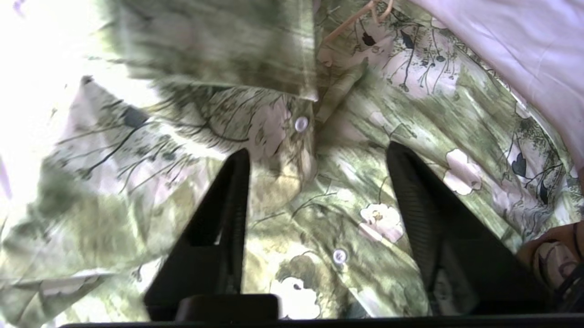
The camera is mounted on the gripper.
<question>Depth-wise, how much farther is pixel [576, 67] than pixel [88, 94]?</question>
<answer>0.172 metres</answer>
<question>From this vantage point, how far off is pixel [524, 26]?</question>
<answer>0.313 metres</answer>
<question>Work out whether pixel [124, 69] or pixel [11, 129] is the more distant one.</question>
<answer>pixel [11, 129]</answer>
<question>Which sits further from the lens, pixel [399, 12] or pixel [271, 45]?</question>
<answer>pixel [399, 12]</answer>
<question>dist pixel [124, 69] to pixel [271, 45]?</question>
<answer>0.066 metres</answer>
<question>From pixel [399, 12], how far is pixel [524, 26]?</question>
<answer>0.137 metres</answer>
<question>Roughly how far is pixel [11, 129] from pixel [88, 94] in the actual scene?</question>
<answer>0.236 metres</answer>
